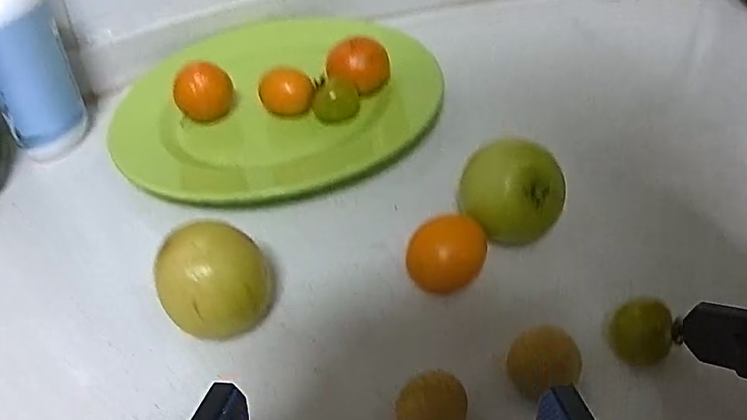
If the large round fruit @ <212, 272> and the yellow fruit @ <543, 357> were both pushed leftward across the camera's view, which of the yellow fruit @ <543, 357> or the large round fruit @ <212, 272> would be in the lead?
the large round fruit
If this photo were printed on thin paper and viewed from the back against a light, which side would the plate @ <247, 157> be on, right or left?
right
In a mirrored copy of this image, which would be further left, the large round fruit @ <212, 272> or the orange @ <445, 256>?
the orange
